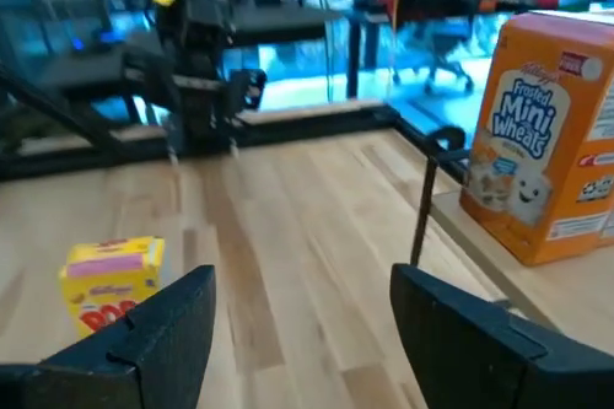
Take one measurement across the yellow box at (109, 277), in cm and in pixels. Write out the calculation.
Real size ≈ 8.0 cm
Edges: (63, 298), (162, 254)
Size in pixels = √((162 - 63)² + (298 - 254)²) = 108 px
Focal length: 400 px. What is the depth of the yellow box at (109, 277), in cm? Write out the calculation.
Depth = focal length × real size / size in pixels = 400 × 8.0 / 108 = 29.6 cm
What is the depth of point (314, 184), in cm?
61.5
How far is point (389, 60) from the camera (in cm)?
349.6
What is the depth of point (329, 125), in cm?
76.6
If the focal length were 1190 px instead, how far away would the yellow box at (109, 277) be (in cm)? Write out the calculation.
Depth = focal length × real size / size in pixels = 1190 × 8.0 / 108 = 88.1 cm
